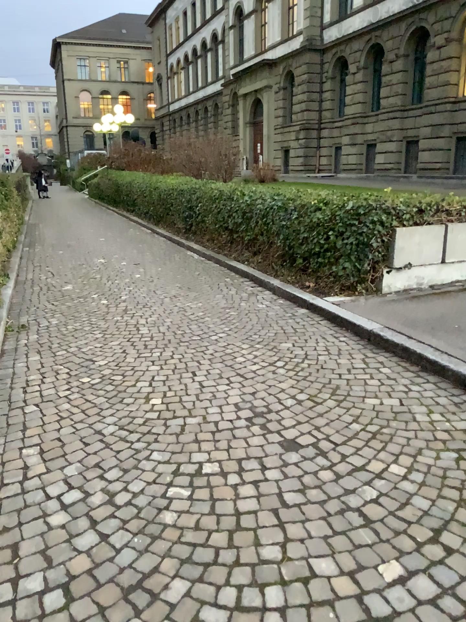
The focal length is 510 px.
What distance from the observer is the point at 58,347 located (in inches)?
173

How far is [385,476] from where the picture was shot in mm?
2484

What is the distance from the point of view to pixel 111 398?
134 inches

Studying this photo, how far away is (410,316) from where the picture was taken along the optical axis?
4.62m

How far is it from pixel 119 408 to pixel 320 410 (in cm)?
127

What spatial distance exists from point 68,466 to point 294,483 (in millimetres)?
1150

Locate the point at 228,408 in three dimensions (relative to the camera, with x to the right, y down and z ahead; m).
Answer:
(-0.02, 0.65, 3.23)

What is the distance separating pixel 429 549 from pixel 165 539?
105 centimetres

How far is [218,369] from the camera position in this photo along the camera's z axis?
12.6ft

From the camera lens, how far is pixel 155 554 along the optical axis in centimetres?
202

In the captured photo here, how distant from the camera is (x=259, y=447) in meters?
2.78

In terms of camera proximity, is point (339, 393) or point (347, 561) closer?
point (347, 561)

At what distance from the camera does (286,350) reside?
4242mm

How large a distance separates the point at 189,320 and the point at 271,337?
91 cm

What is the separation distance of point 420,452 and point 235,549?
3.88ft

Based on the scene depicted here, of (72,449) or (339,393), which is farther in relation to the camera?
(339,393)

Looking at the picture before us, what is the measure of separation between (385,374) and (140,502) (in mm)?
2089

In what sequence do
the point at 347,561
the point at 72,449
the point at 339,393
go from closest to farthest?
1. the point at 347,561
2. the point at 72,449
3. the point at 339,393

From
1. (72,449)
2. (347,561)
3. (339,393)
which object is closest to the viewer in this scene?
(347,561)

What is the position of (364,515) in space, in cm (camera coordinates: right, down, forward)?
(57, 91, 221)

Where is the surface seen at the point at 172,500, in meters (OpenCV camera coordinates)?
(-0.27, 0.89, 2.34)

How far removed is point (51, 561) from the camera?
2.01 meters
